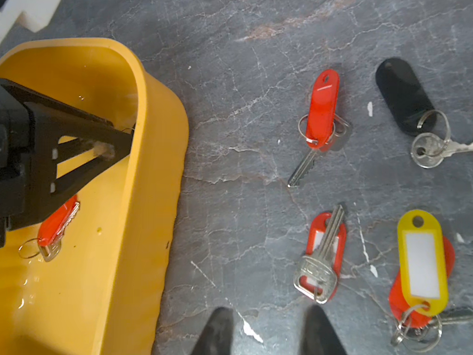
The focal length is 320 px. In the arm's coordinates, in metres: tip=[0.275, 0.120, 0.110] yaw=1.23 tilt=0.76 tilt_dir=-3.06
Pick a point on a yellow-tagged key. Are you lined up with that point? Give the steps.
Yellow-tagged key: pixel (422, 253)
Going straight down, the gripper lands at: (331, 262)
Error right in the picture ≈ 0.049 m
Error up in the picture ≈ 0.008 m
Picture right, in the arm's axes = (cos(yaw), sin(yaw)) = (cos(1.23), sin(1.23)) = (0.334, 0.942)
Picture up, in the arm's axes = (-sin(yaw), cos(yaw)) = (-0.942, 0.334)
Move = error right × picture right + error up × picture up = 0.049 × (0.334, 0.942) + 0.008 × (-0.942, 0.334) = (0.009, 0.049) m
Target = tip + move = (0.275, 0.120) + (0.009, 0.049) = (0.284, 0.169) m
Length of the move = √(0.009² + 0.049²) = 0.050 m
Lined up (within 0.02 m)? 0.050 ≥ 0.02, so no
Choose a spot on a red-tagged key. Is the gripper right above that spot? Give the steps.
Red-tagged key: pixel (400, 306)
Going straight down, the gripper lands at: (331, 262)
Error right in the picture ≈ 0.036 m
Error up in the picture ≈ -0.019 m
Picture right, in the arm's axes = (cos(yaw), sin(yaw)) = (cos(1.23), sin(1.23)) = (0.334, 0.942)
Picture up, in the arm's axes = (-sin(yaw), cos(yaw)) = (-0.942, 0.334)
Move = error right × picture right + error up × picture up = 0.036 × (0.334, 0.942) + (-0.019) × (-0.942, 0.334) = (0.030, 0.028) m
Target = tip + move = (0.275, 0.120) + (0.030, 0.028) = (0.305, 0.148) m
Length of the move = √(0.030² + 0.028²) = 0.041 m
Lined up (within 0.02 m)? 0.041 ≥ 0.02, so no
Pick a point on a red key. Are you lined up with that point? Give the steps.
Red key: pixel (321, 112)
Going straight down, the gripper lands at: (331, 262)
Error right in the picture ≈ -0.001 m
Error up in the picture ≈ 0.083 m
Picture right, in the arm's axes = (cos(yaw), sin(yaw)) = (cos(1.23), sin(1.23)) = (0.334, 0.942)
Picture up, in the arm's axes = (-sin(yaw), cos(yaw)) = (-0.942, 0.334)
Move = error right × picture right + error up × picture up = -0.001 × (0.334, 0.942) + 0.083 × (-0.942, 0.334) = (-0.079, 0.027) m
Target = tip + move = (0.275, 0.120) + (-0.079, 0.027) = (0.196, 0.147) m
Length of the move = √((-0.079)² + 0.027²) = 0.083 m
Lined up (within 0.02 m)? 0.083 ≥ 0.02, so no
